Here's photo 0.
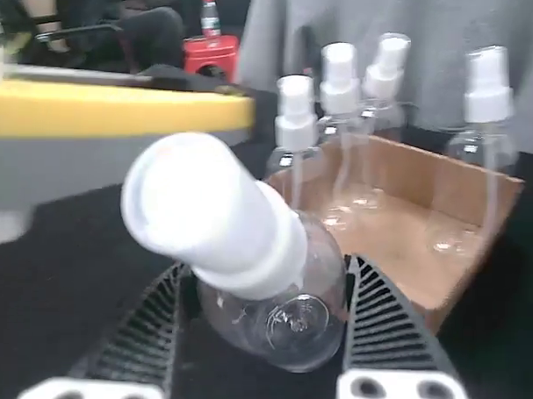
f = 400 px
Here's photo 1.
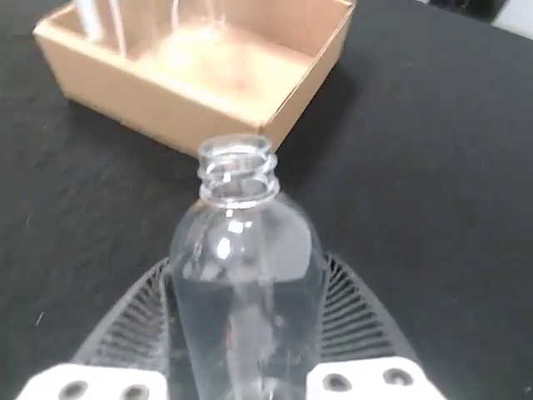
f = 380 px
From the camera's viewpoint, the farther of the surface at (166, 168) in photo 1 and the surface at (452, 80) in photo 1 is the surface at (452, 80) in photo 1.
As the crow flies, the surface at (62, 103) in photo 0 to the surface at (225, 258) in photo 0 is 5 centimeters.
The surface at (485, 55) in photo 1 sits 33 centimeters from the camera.
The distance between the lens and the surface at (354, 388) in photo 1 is 7 centimeters.
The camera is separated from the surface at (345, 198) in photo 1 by 24 centimeters.
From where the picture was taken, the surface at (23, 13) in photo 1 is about 31 centimeters away.
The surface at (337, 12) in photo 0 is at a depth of 61 centimeters.
